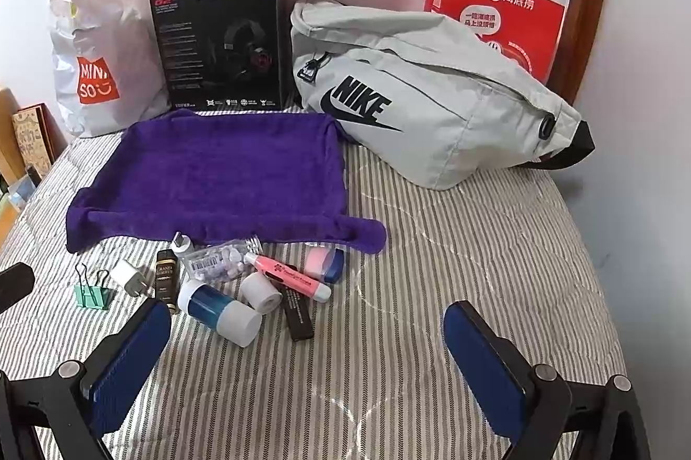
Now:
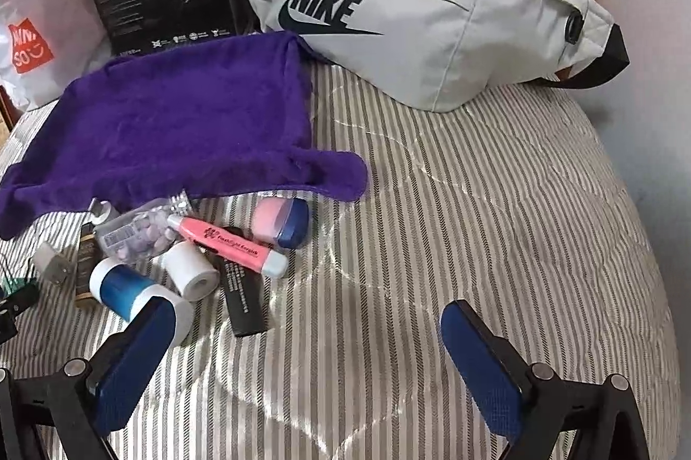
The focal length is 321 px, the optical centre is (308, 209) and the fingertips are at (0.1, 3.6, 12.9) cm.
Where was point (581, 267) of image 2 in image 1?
[537, 306]
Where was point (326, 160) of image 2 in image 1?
[358, 225]
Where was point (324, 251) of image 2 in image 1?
[354, 286]
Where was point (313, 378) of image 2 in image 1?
[346, 372]
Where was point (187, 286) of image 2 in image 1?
[260, 303]
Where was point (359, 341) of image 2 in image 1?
[377, 348]
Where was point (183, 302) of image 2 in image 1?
[258, 313]
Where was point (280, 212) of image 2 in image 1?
[326, 257]
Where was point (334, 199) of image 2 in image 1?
[361, 252]
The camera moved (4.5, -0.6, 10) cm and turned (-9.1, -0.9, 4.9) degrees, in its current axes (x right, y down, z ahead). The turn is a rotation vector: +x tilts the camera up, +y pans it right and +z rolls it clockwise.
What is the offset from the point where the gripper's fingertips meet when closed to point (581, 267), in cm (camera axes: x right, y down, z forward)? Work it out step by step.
Match in image 1: (537, 306)
Lens distortion: too large to triangulate
Depth ~ 19.2 cm
Right of the camera ~ 22.8 cm
Down from the camera ~ 4.9 cm
Offset = (right, down, depth) - fingertips = (22.8, 4.9, 19.2) - (0.1, 3.6, 12.9) = (22.7, 1.3, 6.3) cm
Between the fingers? no
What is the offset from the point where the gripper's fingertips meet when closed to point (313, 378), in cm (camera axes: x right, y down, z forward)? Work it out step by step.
Match in image 1: (346, 372)
Lens distortion: noticeable, but triangulation still works here
Corrected for the turn = (346, 372) rotated by (9.1, 0.9, -4.9) degrees = (359, 309)
Shift in y = 309 - 378 = -69 px
Pixels from centre = 309 - 209 = 100 px
Depth = (focal length * move down - pixels from centre * move ahead) / shift = (321 * (-0.6) - 100 * 10) / (-69) = (-192.6 - 1000) / (-69) = -1192.6 / (-69) = 17.3 cm
Right of the camera ~ 0.3 cm
Down from the camera ~ 10.2 cm
Offset = (right, down, depth) - fingertips = (0.3, 10.2, 17.3) - (0.1, 3.6, 12.9) = (0.2, 6.6, 4.4) cm
Between the fingers? no
